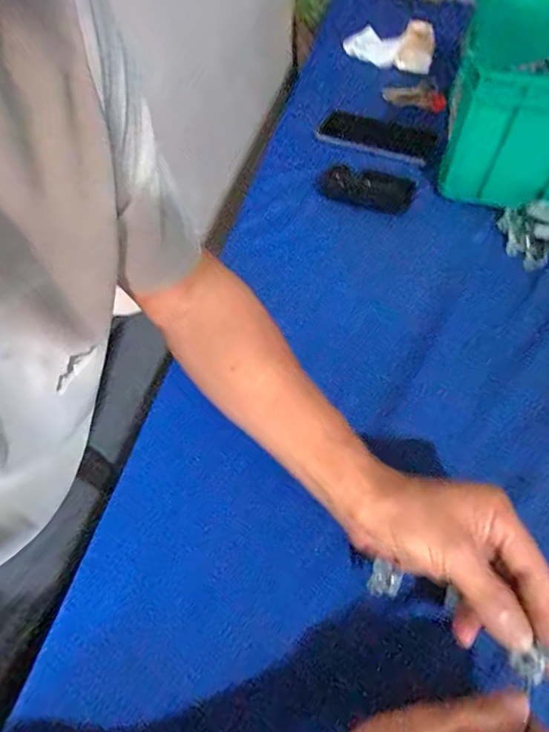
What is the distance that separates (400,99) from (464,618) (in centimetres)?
69.8

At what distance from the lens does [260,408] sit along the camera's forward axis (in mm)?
343

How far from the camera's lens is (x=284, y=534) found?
0.335 m

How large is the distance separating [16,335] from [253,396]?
0.546 ft

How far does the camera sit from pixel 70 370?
30.1 cm

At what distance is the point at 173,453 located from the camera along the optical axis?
1.221 ft

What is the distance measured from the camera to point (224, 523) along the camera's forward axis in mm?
348

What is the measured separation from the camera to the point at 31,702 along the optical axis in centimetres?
27.6

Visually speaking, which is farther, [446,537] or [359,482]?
[359,482]

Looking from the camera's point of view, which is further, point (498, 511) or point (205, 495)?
point (205, 495)

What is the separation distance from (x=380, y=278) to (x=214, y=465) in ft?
1.274

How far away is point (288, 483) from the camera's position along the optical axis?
346 millimetres

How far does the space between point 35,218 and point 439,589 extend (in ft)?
1.115

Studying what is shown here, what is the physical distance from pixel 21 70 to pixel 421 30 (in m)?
0.793

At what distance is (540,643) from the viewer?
24.7 cm

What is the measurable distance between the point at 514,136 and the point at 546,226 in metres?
0.105

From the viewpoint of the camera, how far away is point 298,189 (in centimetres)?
64.5

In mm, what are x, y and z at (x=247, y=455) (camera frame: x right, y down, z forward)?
(-22, 73, 362)

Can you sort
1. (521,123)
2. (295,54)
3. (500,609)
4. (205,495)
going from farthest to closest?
(295,54) > (521,123) > (205,495) > (500,609)

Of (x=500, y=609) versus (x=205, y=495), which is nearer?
(x=500, y=609)

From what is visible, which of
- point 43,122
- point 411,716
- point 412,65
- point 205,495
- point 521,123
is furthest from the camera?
point 412,65

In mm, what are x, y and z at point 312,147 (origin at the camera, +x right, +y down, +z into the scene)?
(54, -310, 626)

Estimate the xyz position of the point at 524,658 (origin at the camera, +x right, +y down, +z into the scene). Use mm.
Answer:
(142, 166, 250)
